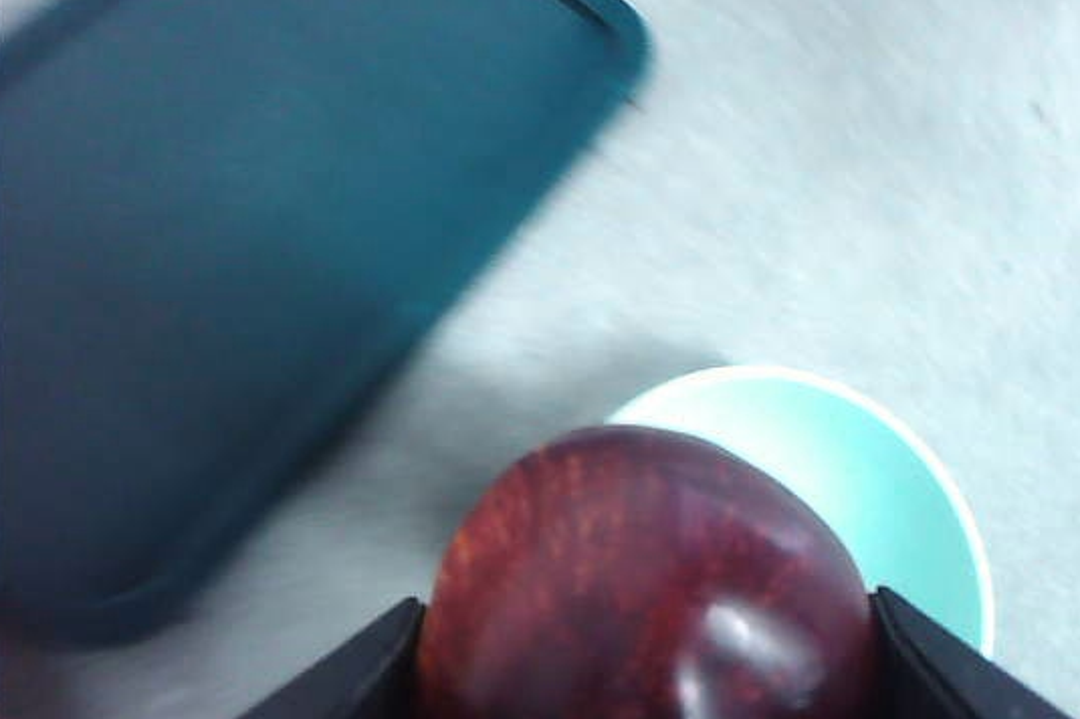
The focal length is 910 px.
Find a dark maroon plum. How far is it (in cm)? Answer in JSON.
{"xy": [646, 655], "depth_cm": 9.7}
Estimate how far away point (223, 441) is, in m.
0.265
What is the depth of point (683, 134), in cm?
33.1
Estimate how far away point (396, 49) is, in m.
0.314
